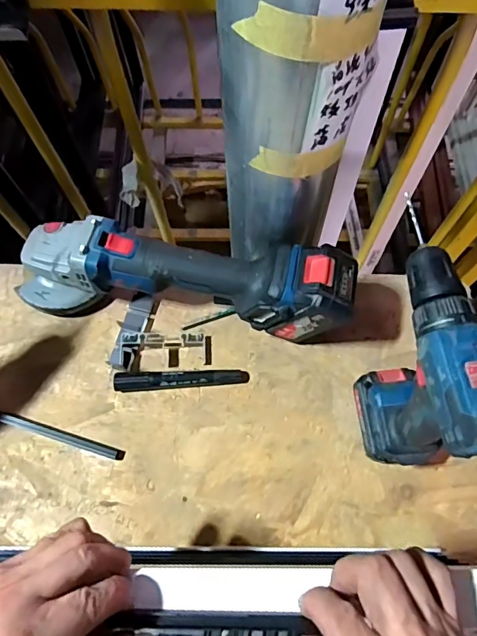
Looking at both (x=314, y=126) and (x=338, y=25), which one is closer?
(x=338, y=25)

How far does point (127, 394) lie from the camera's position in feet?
1.712

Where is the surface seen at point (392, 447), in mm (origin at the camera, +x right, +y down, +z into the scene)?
(148, 125, 440)

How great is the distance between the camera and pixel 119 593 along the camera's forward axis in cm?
30.4

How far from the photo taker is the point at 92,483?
1.601 feet

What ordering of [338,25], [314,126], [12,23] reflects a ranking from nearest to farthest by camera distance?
[338,25], [314,126], [12,23]

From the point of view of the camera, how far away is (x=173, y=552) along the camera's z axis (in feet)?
1.464

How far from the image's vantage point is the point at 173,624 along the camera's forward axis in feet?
1.052

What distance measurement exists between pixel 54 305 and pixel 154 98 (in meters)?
1.228

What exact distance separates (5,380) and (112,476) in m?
0.169

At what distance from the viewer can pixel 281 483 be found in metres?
0.483

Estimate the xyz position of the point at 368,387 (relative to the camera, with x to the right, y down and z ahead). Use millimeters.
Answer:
(138, 74, 482)

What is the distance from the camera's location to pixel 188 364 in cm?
53.0

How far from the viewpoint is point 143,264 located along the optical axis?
1.545 ft

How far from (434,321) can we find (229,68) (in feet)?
0.795

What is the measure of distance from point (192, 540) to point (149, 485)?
7.0cm

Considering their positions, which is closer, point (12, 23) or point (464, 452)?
point (464, 452)

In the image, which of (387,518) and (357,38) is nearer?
(357,38)

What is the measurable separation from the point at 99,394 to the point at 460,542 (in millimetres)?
405

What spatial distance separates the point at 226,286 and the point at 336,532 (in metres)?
0.274

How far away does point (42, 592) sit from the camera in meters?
0.284

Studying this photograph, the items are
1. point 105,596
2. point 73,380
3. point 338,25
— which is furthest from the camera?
point 73,380

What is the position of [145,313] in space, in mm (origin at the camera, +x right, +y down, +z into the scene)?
(-111, -6, 550)
